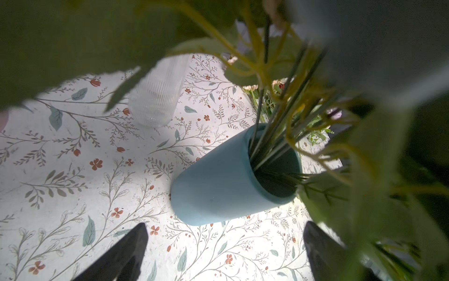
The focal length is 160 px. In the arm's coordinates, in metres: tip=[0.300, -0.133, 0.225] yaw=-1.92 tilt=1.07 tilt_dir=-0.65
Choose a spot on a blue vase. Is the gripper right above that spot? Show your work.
Blue vase: pixel (219, 190)
Where the gripper would land: (160, 236)
Offset right in the image ≈ 0.021 m
Offset up in the image ≈ 0.036 m
Image right, in the arm's axes = (cos(yaw), sin(yaw)) = (cos(-1.92), sin(-1.92)) = (-0.342, -0.940)
Image up, in the arm's axes = (-sin(yaw), cos(yaw)) = (0.940, -0.342)
Move = offset right × image right + offset up × image up = 0.021 × (-0.342, -0.940) + 0.036 × (0.940, -0.342) = (0.027, -0.032) m
New position = tip + move = (0.300, -0.133) + (0.027, -0.032) = (0.327, -0.165) m
Distance to move = √(0.027² + (-0.032)²) = 0.042 m
Lined up (within 0.02 m)? 0.042 ≥ 0.02, so no
